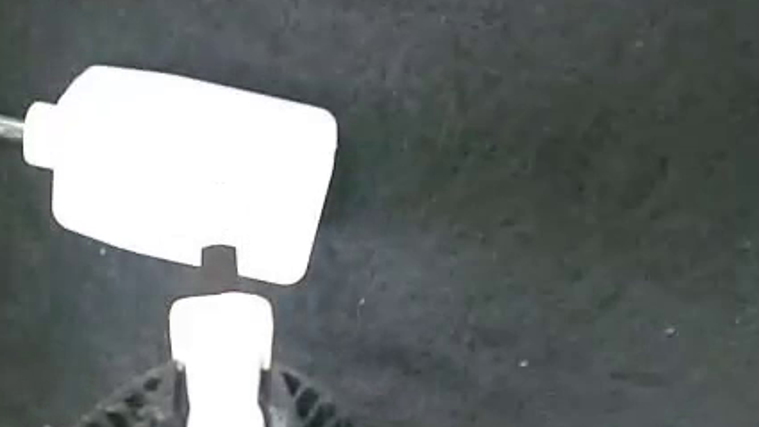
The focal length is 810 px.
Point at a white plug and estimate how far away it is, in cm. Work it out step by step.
Position in the image: (168, 165)
Edges: (25, 135), (323, 201)
Apparent size = √((323 − 25)² + (201 − 135)²) = 305 px
Physical size ≈ 5.7 cm
Distance = focal length × physical size / apparent size = 810 × 5.7 / 305 = 15.1 cm
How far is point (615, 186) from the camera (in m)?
0.157
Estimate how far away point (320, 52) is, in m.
0.146
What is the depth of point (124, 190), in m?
0.146
